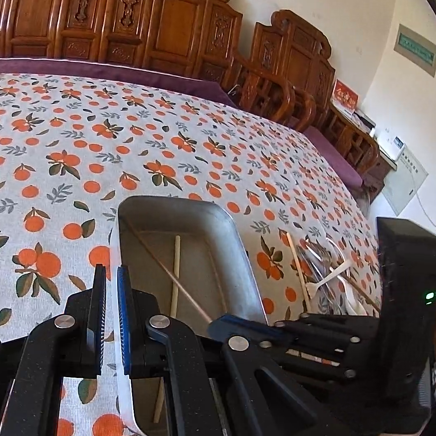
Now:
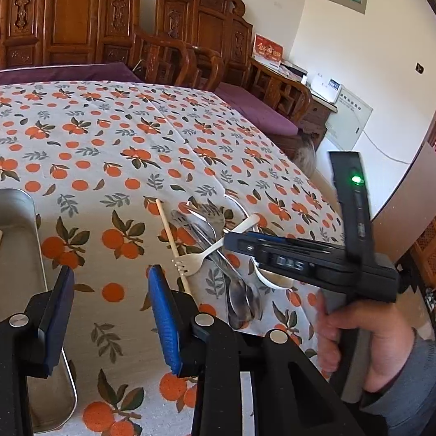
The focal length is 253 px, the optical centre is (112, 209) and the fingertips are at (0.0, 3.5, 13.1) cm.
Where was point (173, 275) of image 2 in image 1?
[300, 297]
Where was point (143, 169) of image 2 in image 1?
[274, 203]
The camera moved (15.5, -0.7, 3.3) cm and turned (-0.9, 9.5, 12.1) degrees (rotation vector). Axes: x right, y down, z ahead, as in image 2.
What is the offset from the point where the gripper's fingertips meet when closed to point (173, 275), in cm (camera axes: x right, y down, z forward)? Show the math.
Match in image 1: (300, 297)
Lens distortion: too large to triangulate
Depth by eye ≈ 25.3 cm
Right of the camera ≈ 6.4 cm
Down from the camera ≈ 6.9 cm
From the fingertips = (right, down, depth) − fingertips = (6.4, 6.9, 25.3) − (0.0, 3.5, 13.1) = (6.4, 3.4, 12.2) cm
Would the fingertips close on that exact spot? no
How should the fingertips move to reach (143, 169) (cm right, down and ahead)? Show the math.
Match in image 1: (274, 203)
Lens distortion: too large to triangulate
Depth by eye ≈ 37.1 cm
Right of the camera ≈ 4.7 cm
Down from the camera ≈ -6.0 cm
From the fingertips = (right, down, depth) − fingertips = (4.7, -6.0, 37.1) − (0.0, 3.5, 13.1) = (4.7, -9.5, 24.0) cm
Would the fingertips close on that exact spot? no
